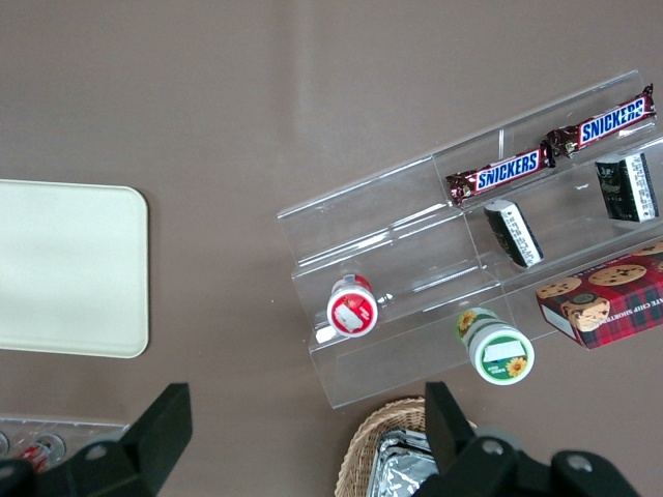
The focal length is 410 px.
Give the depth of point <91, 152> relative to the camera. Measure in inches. 23.1 in.
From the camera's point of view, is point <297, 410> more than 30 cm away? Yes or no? Yes.
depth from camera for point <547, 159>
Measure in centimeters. 48.2 cm.
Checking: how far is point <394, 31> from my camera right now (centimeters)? 53.9 cm.
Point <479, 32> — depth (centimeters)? 53.6 cm.
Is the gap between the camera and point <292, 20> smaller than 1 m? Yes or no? Yes.
